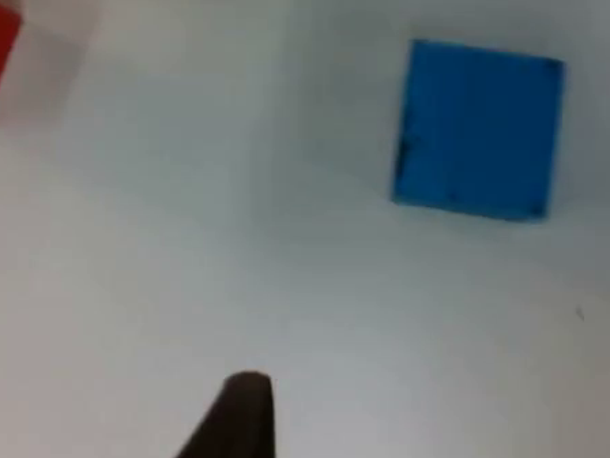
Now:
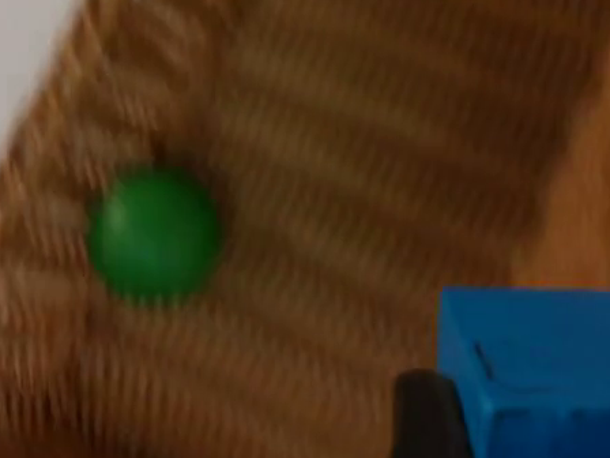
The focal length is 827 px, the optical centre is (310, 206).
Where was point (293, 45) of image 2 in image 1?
out of view
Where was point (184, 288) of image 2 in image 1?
out of view
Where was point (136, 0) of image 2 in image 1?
out of view
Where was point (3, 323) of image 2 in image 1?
out of view
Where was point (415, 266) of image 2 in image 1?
out of view
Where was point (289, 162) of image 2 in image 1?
out of view
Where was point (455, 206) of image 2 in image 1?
out of view
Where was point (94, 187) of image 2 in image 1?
out of view
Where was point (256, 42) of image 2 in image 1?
out of view
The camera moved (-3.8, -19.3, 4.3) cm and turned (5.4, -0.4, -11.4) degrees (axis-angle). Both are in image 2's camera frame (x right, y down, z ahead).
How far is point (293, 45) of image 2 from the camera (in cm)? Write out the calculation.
Match in image 1: out of view, so can't triangulate
Estimated depth ≈ 30.3 cm
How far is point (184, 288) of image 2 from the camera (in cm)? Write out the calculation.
Match in image 1: out of view, so can't triangulate
Estimated depth ≈ 27.6 cm
